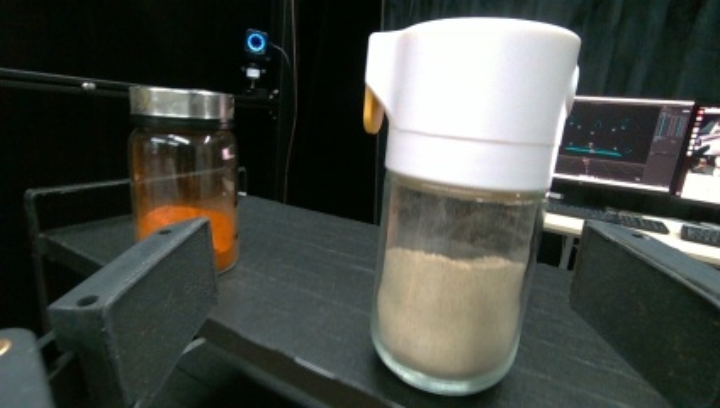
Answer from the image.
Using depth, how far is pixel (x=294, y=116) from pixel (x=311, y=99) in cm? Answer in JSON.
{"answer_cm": 8.6}
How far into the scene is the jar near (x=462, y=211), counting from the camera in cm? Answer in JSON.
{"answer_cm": 11.4}
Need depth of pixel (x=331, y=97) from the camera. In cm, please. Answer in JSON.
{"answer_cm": 131.4}
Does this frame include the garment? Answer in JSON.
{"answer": false}
